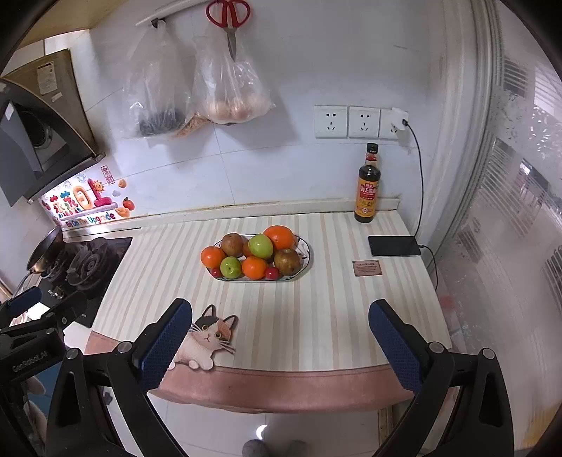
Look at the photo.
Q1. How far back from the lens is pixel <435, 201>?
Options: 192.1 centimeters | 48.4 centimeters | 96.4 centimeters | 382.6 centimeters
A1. 48.4 centimeters

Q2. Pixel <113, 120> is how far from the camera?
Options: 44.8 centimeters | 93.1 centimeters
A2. 44.8 centimeters

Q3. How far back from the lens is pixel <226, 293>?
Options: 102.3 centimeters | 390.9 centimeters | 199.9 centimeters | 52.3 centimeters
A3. 52.3 centimeters

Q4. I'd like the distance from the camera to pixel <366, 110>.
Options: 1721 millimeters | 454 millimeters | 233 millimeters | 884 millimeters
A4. 454 millimeters

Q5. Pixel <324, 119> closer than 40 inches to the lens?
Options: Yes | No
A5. Yes

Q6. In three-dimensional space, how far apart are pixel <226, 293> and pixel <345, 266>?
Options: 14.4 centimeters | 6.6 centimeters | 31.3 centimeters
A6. 31.3 centimeters

